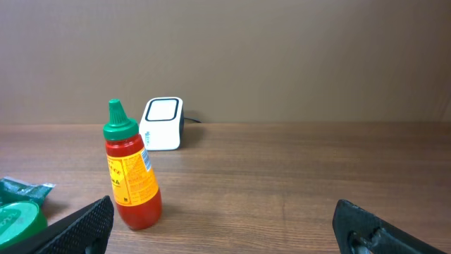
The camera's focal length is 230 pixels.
To aim directly at the green-capped container at [22, 218], the end effector must shift, in its own camera frame, down.
Looking down the gripper's axis, the fingertips are behind the white barcode scanner at [162, 120] by 40 cm.
Ignoring sideways offset, the green-capped container at [22, 218] is ahead of the fingertips along the gripper's axis by 10 cm.
Horizontally, the green-capped container at [22, 218] is offset from the gripper to the left.
